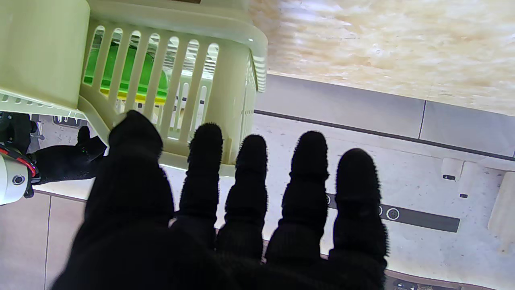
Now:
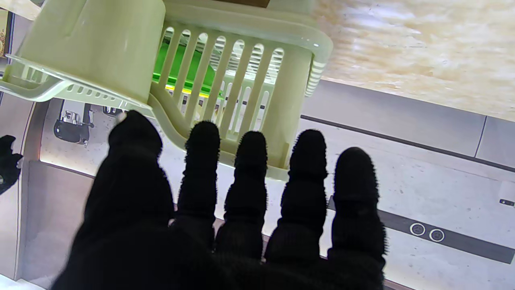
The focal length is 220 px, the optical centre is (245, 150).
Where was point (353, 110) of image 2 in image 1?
[309, 103]
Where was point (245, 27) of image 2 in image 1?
[176, 23]
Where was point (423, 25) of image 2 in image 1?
[351, 17]
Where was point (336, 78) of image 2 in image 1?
[289, 73]
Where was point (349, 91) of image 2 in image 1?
[304, 85]
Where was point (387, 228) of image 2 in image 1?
hidden
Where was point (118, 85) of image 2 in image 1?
[36, 89]
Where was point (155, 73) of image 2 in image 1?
[88, 75]
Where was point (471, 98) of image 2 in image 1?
[408, 84]
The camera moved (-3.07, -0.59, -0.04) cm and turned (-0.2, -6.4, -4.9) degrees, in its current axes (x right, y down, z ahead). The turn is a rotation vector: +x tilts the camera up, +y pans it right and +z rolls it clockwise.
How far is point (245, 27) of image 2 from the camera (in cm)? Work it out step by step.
Same point in image 1: (176, 23)
Lens distortion: small
Without the rotation = (176, 23) rotated by (0.2, 6.4, 4.9) degrees = (213, 21)
Parallax in x = 213 - 245 = -32 px
Pixels from centre = 213 - 245 = -32 px
Depth = (focal length × move right - pixels from centre × move ahead) / parallax = (220 × (-3.07) - (-32) × (-0.04)) / (-32) = (-675.4 - 1.28) / (-32) = -676.68 / (-32) = 21.1 cm
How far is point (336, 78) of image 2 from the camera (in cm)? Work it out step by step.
Same point in image 1: (289, 73)
Lens distortion: small
Without the rotation = (289, 73) rotated by (0.2, 6.4, 4.9) degrees = (322, 75)
Parallax in x = 322 - 336 = -14 px
Pixels from centre = 322 - 245 = 77 px
Depth = (focal length × move right - pixels from centre × move ahead) / parallax = (220 × (-3.07) - 77 × (-0.04)) / (-14) = (-675.4 - (-3.08)) / (-14) = -672.32 / (-14) = 48.0 cm
